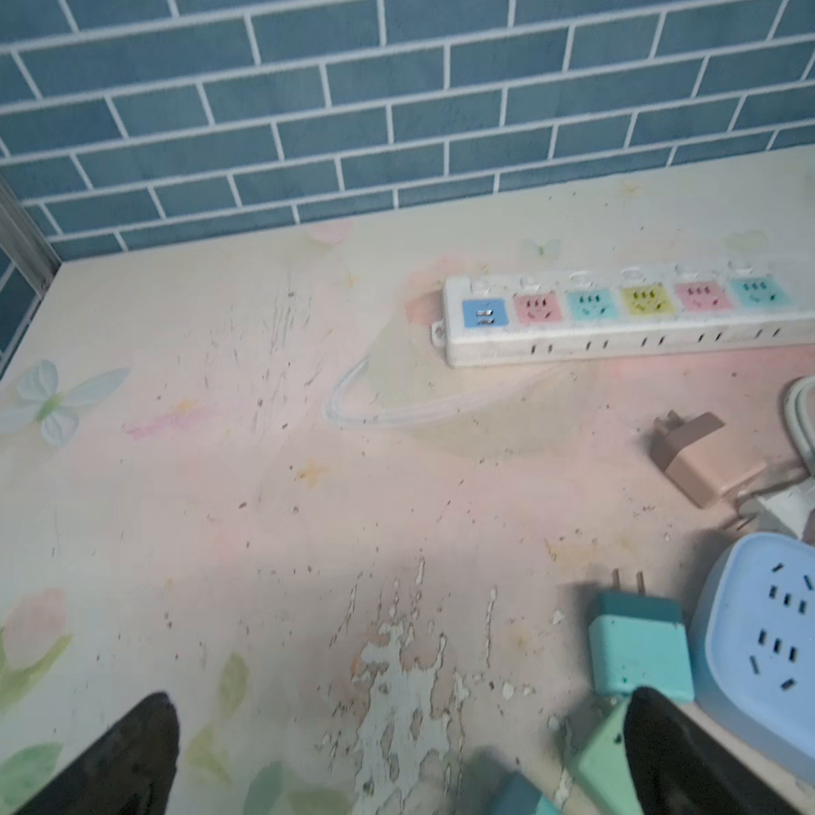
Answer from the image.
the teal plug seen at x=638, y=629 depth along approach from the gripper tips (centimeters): 10
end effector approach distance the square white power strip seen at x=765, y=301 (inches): 11
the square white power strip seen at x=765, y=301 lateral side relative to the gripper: right
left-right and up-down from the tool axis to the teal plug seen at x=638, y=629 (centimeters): 12 right, 9 down
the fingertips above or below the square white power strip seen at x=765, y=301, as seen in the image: below
